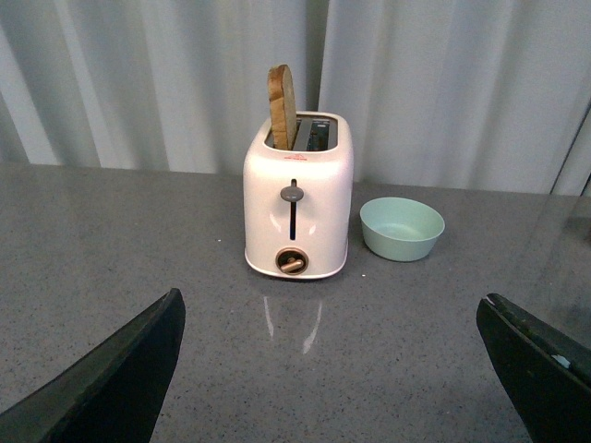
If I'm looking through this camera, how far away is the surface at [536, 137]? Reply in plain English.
The distance between the lens and the surface at [536, 137] is 660 mm.
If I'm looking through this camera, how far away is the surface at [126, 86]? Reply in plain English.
The distance between the lens and the surface at [126, 86] is 693 mm.
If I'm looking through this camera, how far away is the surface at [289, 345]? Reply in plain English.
The distance between the lens and the surface at [289, 345] is 389 mm.
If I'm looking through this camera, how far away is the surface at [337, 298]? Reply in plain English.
The distance between the lens and the surface at [337, 298] is 452 mm.
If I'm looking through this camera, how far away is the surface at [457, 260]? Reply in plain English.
The distance between the lens and the surface at [457, 260] is 526 mm.
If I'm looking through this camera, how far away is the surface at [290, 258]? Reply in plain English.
The distance between the lens and the surface at [290, 258] is 436 mm.
